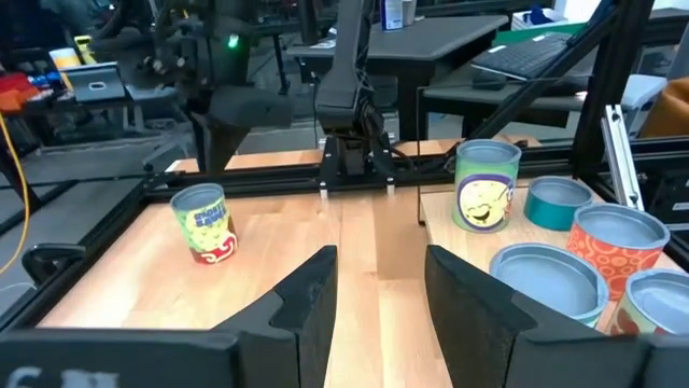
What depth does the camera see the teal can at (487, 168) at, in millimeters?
~346 millimeters
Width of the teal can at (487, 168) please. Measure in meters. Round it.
~0.06 meters
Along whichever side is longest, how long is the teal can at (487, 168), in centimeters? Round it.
~10 centimeters
